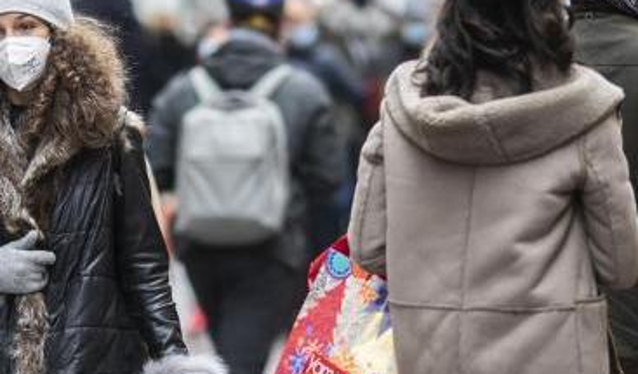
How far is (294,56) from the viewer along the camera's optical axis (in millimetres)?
32382

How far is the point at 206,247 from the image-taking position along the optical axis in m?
19.5

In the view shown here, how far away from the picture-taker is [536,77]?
10.4m

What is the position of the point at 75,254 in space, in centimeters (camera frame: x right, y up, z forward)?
(-56, -16, 1167)

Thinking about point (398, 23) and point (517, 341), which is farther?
point (398, 23)

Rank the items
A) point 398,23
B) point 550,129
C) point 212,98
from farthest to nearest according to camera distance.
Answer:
point 398,23
point 212,98
point 550,129

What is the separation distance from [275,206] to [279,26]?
1.35 metres

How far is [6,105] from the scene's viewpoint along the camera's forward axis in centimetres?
1196

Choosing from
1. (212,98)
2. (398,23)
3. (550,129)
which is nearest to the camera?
(550,129)

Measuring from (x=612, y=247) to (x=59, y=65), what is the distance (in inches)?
72.4

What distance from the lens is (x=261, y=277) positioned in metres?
19.4

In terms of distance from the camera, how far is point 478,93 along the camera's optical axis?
10466 mm

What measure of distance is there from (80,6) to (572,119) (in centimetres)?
1380

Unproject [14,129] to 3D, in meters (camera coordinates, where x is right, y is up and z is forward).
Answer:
(-0.71, 0.13, 11.88)

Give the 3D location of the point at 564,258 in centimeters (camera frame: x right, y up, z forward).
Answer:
(51, -15, 1047)

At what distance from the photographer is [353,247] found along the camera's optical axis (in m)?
11.0

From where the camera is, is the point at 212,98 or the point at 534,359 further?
the point at 212,98

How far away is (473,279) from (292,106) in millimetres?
9313

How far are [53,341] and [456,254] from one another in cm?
137

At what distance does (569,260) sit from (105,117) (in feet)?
5.42

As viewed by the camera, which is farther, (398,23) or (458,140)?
(398,23)

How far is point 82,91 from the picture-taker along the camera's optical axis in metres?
11.8

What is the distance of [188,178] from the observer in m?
19.5
